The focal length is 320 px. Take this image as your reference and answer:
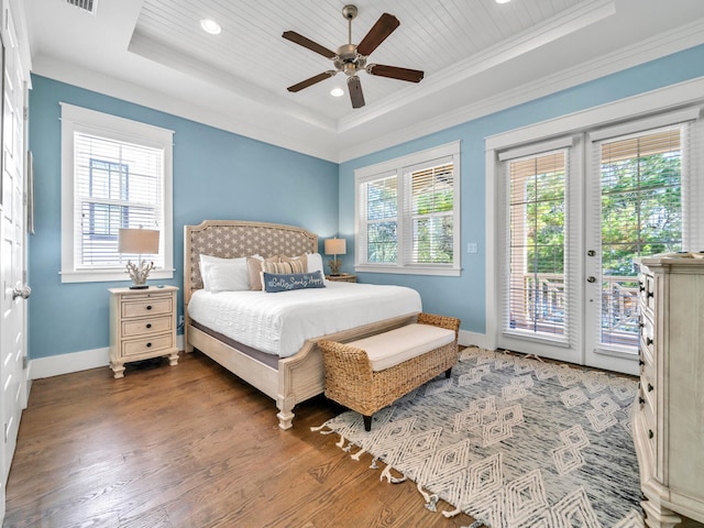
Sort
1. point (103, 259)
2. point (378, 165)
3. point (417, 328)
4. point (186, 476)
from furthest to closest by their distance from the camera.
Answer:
point (378, 165)
point (103, 259)
point (417, 328)
point (186, 476)

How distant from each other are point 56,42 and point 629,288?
534 centimetres

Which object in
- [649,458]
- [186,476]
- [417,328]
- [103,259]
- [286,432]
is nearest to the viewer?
[649,458]

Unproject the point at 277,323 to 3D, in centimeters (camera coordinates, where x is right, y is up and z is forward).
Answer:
(-49, -39, 206)

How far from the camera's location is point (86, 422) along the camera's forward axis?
2.05 metres

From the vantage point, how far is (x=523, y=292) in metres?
3.44

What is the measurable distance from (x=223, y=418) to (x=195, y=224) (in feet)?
8.03

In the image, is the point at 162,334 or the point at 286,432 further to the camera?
the point at 162,334

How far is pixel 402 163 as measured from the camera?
175 inches

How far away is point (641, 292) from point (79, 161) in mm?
4523

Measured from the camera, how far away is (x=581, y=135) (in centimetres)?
304

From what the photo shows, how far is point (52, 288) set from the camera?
2.88 meters

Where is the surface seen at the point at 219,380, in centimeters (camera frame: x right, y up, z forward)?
(-116, -102, 277)

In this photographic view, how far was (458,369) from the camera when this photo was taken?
296cm

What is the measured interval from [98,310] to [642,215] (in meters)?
5.10

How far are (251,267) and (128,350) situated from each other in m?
1.33

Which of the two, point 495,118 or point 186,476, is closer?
point 186,476

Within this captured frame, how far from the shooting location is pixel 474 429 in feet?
6.37

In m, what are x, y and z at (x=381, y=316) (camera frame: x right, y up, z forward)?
(0.26, -0.46, 2.77)

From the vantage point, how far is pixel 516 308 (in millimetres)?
3494

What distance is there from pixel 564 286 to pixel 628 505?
2.18 metres

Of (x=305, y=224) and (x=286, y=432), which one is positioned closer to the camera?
(x=286, y=432)

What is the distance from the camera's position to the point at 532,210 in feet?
11.0
